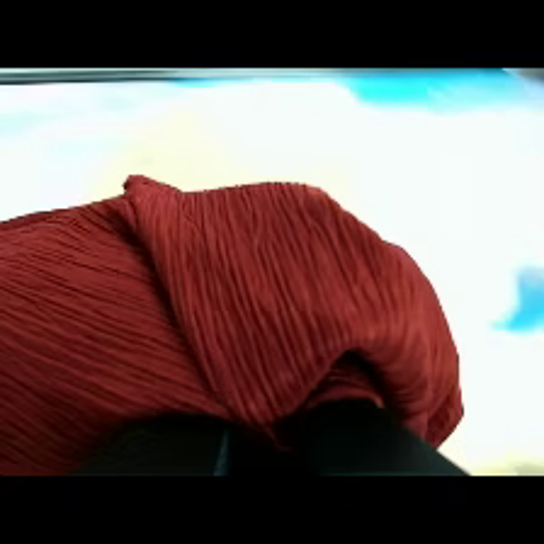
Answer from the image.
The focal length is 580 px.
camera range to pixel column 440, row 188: 86 centimetres.
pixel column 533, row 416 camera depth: 71 centimetres.
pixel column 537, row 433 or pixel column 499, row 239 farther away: Pixel column 499, row 239.
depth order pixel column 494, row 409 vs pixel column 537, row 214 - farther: Pixel column 537, row 214.
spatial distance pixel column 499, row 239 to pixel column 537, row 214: 10 centimetres.
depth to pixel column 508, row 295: 79 centimetres.
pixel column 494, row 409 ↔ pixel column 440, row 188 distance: 33 centimetres.
